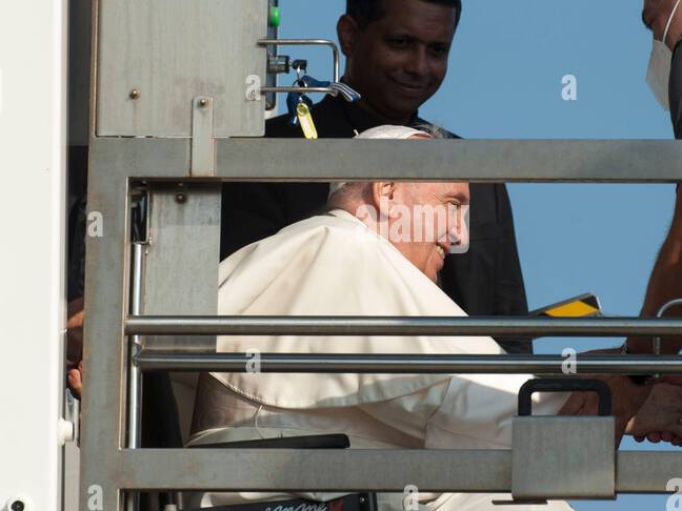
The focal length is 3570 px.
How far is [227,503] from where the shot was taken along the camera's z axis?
5870mm

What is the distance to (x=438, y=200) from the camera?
24.0ft

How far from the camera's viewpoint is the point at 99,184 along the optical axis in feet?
14.5

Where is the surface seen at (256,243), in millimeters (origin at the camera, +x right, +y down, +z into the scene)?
(-162, -23, 6821)

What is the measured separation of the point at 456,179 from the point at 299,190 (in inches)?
159

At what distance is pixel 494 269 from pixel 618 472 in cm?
443

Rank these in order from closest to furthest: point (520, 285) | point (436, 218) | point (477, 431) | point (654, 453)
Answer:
point (654, 453) → point (477, 431) → point (436, 218) → point (520, 285)

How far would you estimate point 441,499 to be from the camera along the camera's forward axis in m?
6.04

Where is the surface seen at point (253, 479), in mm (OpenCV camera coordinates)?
(-107, 273, 4341)

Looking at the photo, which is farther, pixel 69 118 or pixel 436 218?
pixel 436 218

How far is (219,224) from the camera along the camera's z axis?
4.48 metres

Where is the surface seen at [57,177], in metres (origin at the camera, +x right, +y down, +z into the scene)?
(-0.34, -0.09, 4.31)

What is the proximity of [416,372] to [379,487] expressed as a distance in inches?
6.5

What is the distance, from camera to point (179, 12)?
4.48m

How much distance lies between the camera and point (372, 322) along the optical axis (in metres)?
4.39

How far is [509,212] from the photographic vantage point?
29.2 feet

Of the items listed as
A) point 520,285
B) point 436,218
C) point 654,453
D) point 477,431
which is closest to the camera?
point 654,453

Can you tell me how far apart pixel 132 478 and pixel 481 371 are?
45 cm

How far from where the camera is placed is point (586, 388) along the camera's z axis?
176 inches

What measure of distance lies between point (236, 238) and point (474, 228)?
81 centimetres

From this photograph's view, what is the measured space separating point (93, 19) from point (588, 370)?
30.3 inches

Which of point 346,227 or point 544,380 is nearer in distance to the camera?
point 544,380
